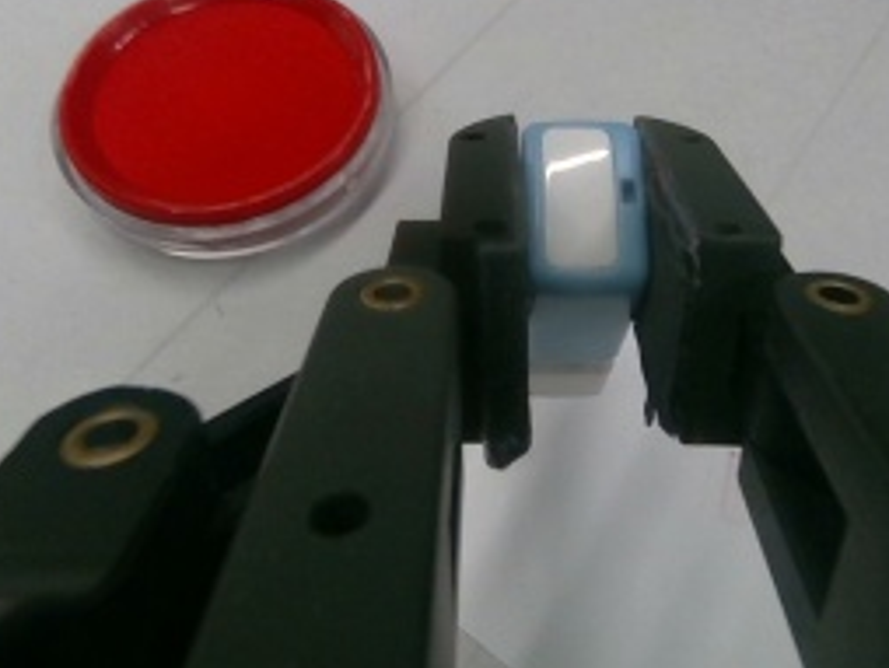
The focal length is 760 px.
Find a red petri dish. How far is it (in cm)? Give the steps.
Position in the image: (225, 127)
Edges: (57, 115), (386, 115)
Size in the image = 386 - 57 = 329 px
True size: about 7.6 cm
Distance from the camera = focal length * true size / size in the image = 760 * 7.6 / 329 = 17.6 cm
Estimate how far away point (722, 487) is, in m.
0.16
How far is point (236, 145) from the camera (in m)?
0.18
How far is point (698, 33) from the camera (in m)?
0.22
